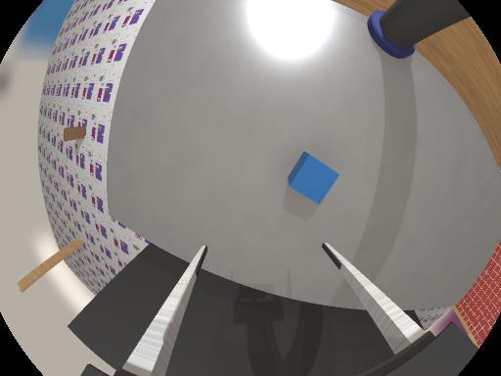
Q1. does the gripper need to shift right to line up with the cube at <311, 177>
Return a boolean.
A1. true

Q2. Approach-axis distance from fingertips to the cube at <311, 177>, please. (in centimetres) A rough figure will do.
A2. 7 cm

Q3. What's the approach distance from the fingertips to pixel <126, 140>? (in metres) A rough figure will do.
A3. 0.16 m

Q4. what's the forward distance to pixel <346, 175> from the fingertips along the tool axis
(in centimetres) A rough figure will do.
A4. 10 cm

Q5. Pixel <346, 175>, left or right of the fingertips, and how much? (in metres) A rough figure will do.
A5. 0.13 m right

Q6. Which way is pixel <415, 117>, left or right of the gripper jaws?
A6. right

